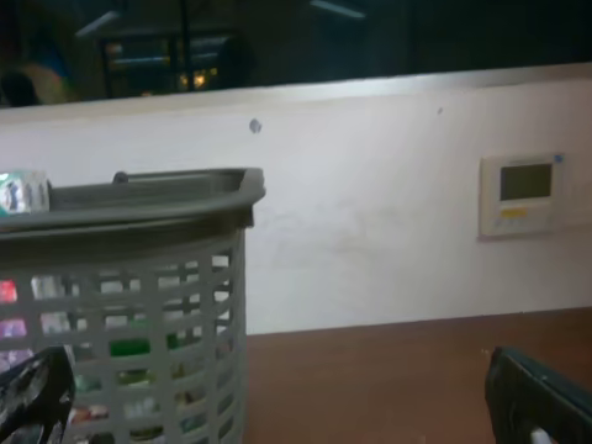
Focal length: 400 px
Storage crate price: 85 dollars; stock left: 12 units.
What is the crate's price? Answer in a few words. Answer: 85 dollars
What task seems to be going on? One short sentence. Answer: The gripper may be about to take an item from a basket or put one in.
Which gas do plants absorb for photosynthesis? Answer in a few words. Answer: Carbon dioxide
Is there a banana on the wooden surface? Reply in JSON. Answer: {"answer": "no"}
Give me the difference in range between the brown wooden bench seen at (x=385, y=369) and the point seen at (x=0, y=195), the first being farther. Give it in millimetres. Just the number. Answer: 125
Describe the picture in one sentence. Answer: A grey plastic basket holding colourful items stands on a brown wooden surface against a white wall with a small control panel, below a dark window, with dark gripper fingers at the lower edges.
